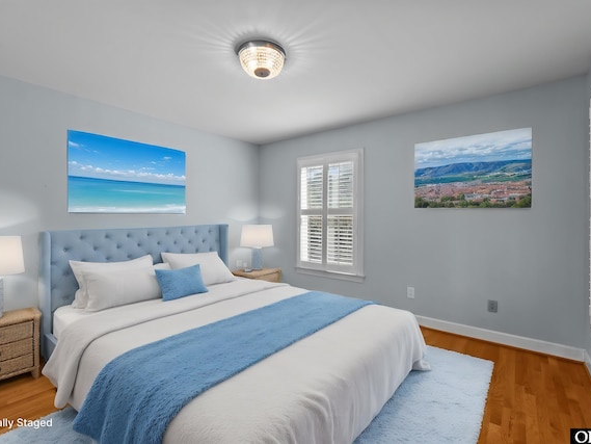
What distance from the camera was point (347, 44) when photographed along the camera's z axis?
225cm

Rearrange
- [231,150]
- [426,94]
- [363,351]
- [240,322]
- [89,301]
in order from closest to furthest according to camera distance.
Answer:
[363,351], [240,322], [89,301], [426,94], [231,150]

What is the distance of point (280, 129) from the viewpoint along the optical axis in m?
4.34

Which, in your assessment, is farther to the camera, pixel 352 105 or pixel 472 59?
pixel 352 105

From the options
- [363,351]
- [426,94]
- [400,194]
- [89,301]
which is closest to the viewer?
[363,351]

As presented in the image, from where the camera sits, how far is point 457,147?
343cm

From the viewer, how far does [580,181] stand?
2816 millimetres

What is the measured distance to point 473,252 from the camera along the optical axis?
11.0 feet

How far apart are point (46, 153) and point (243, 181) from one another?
2.53 meters

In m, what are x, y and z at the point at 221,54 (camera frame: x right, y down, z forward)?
(-0.55, -1.25, 2.36)

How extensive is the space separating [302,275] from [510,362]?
2644 mm

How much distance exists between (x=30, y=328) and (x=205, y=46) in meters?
2.62

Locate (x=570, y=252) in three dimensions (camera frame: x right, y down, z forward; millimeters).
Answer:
(2456, 269, 2874)

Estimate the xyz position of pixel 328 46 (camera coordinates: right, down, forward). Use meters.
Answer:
(0.24, -1.26, 2.27)

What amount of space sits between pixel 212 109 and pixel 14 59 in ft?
5.47

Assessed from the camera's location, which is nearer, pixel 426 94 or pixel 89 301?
pixel 89 301

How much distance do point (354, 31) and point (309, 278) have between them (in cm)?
331

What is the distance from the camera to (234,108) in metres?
3.48

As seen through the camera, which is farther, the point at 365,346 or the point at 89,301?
the point at 89,301

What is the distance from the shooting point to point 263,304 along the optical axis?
276 centimetres

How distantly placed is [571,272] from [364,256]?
2015 millimetres

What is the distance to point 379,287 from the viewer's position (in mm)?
4012

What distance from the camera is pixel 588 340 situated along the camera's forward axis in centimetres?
270
